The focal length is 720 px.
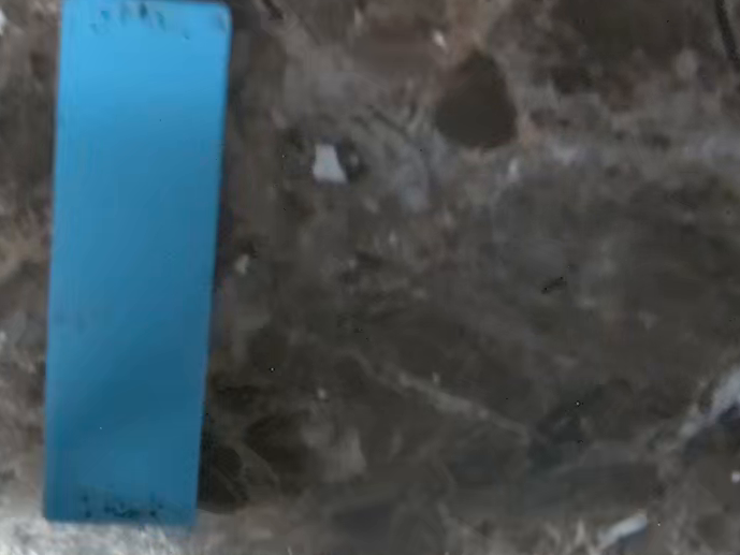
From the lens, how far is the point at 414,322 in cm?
15.3

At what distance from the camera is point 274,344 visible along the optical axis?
14.4 cm

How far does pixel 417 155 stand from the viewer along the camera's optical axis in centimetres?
15.0

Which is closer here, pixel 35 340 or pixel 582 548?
pixel 35 340

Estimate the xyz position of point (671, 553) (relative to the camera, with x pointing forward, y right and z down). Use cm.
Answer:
(17.8, 6.0, 5.5)

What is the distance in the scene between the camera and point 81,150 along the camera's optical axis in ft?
0.377

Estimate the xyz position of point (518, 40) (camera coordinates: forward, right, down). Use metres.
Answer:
(0.155, 0.025, -0.041)

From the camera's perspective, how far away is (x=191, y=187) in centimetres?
12.2

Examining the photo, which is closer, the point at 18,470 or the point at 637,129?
the point at 18,470

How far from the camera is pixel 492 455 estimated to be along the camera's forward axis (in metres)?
0.162

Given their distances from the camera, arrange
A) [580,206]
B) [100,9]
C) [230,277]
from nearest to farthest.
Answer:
[100,9] < [230,277] < [580,206]

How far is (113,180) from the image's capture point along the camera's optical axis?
11.7cm

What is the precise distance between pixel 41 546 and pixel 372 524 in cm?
6.8

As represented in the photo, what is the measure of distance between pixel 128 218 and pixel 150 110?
0.057ft

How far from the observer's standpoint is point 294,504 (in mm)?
149

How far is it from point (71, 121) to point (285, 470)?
0.077 metres

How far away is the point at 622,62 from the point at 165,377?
104 mm

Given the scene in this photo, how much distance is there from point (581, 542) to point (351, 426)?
0.182 feet

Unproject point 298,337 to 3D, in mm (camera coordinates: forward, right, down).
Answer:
(146, -15, 11)

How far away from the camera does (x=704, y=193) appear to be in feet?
0.560

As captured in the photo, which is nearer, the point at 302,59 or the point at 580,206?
the point at 302,59

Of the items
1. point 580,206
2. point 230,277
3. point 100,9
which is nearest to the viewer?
point 100,9

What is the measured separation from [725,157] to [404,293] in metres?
0.067
